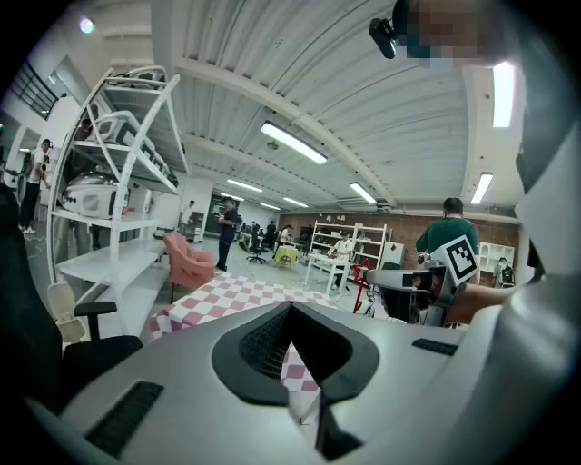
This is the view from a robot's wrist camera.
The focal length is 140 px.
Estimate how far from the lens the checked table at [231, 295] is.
~0.68m
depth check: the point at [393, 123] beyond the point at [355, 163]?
nope
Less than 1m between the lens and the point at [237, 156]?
nope
